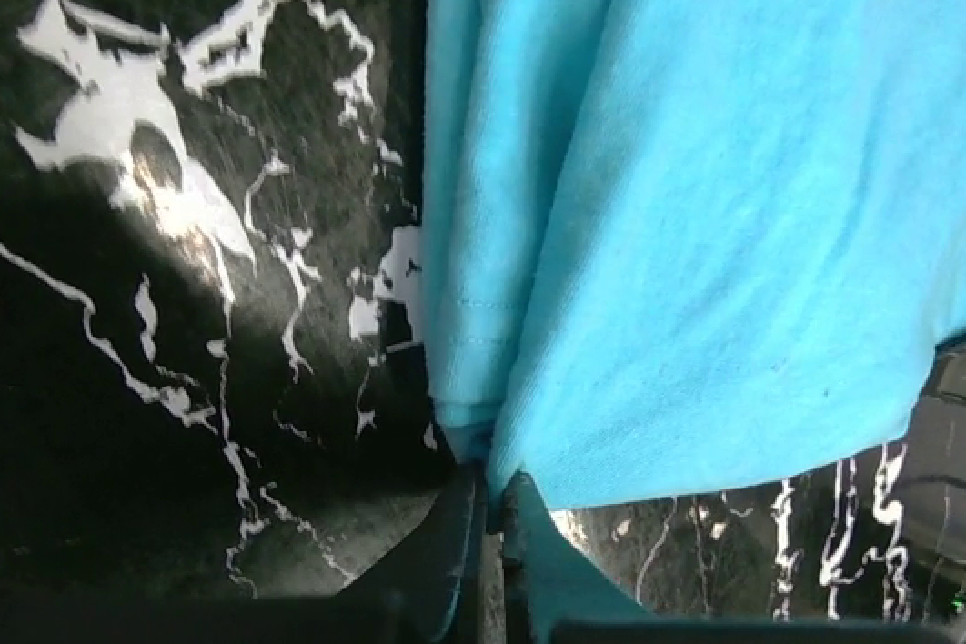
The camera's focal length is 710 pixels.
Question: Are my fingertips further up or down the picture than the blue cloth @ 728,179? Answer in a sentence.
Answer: In the picture, the fingertips appear further down.

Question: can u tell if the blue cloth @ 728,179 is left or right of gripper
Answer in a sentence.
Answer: In the photo, the blue cloth @ 728,179 is found to the right of the gripper.

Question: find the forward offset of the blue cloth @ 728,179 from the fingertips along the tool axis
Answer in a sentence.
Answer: Projected onto the approach axis, the distance from the fingertips to the blue cloth @ 728,179 comes to 1.5 inches.

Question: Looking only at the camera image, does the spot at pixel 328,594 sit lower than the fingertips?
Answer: Yes.

